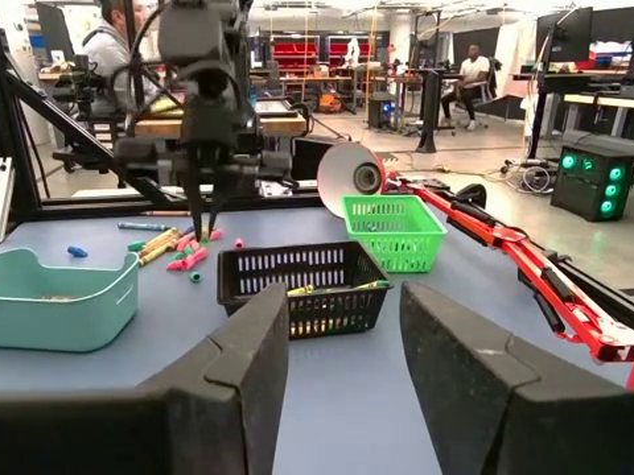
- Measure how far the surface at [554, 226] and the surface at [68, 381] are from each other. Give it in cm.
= 344.1
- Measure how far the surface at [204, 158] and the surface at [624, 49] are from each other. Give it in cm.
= 432.6
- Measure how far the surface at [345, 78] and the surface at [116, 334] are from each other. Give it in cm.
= 452.8
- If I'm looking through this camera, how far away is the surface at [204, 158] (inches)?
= 17.0
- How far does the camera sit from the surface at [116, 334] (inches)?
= 15.4
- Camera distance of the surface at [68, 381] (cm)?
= 33.5
